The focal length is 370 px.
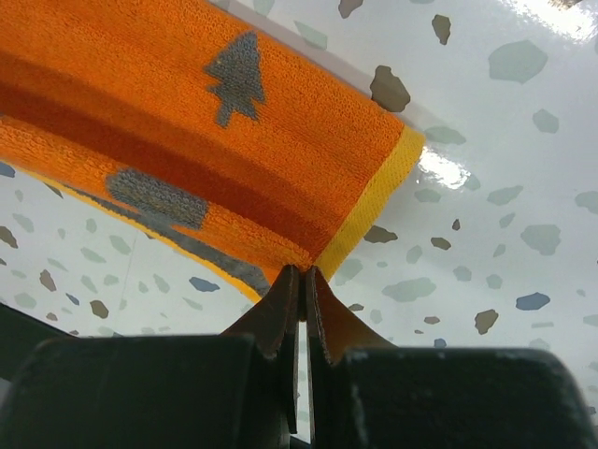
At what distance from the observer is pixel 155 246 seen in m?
0.221

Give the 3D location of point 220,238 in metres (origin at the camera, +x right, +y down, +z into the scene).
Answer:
(-0.034, 0.003, 0.145)

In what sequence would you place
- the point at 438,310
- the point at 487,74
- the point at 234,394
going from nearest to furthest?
the point at 234,394 < the point at 487,74 < the point at 438,310

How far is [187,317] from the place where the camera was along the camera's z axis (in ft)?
0.827

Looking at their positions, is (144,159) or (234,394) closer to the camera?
(234,394)

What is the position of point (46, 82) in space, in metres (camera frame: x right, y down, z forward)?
(-0.109, -0.062, 0.152)

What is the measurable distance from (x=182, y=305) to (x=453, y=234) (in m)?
0.176

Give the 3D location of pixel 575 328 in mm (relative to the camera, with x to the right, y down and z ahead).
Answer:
(144, 53, 195)

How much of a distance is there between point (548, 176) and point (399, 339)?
122mm

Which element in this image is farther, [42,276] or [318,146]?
[42,276]

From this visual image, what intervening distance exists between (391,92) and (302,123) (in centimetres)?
3.8

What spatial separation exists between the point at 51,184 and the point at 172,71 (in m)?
0.114

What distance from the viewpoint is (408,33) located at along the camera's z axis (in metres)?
0.136

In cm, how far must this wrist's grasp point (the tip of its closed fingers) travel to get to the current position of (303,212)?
2.8

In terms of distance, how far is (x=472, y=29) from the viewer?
0.131 m

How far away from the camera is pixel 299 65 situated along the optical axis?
0.144m

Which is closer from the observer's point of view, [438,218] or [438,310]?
[438,218]

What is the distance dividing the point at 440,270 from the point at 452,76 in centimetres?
9.6

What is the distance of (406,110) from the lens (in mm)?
151

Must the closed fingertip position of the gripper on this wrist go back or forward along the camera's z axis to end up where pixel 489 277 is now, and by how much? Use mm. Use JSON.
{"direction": "forward", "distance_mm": 38}

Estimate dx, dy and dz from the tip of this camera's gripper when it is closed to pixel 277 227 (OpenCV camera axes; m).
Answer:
(-0.011, -0.019, 0.005)

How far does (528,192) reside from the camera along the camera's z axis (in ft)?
0.524

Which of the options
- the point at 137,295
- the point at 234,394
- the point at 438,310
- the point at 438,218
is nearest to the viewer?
the point at 234,394

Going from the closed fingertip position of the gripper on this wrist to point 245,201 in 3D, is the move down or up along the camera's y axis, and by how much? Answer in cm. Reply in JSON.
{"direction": "up", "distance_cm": 3.0}

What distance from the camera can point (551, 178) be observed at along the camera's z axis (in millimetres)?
154

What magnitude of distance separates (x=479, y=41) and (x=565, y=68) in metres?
0.033

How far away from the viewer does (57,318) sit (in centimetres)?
28.5
